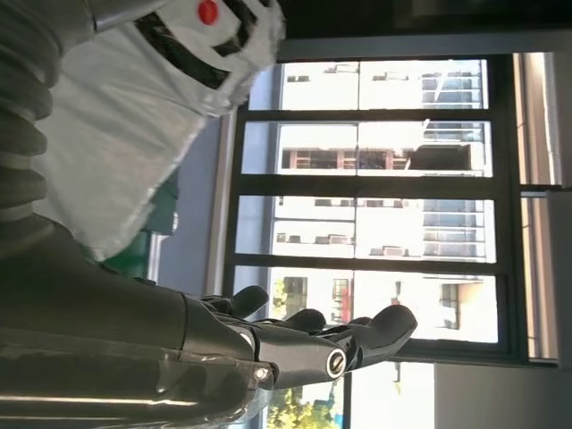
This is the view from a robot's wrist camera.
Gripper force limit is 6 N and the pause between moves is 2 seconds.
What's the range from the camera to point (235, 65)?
15.0 inches
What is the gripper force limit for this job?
6 N
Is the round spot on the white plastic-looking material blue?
No, the round spot on the white material is red.
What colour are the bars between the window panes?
Black or very dark
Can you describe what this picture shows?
A sideways view of a room shows a dark robotic hand and arm in front of a large window, with white plastic-looking material nearby and buildings outside.
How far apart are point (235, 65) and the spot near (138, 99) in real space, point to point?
3.8 inches
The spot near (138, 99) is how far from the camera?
14.3 inches
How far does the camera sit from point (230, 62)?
14.8 inches
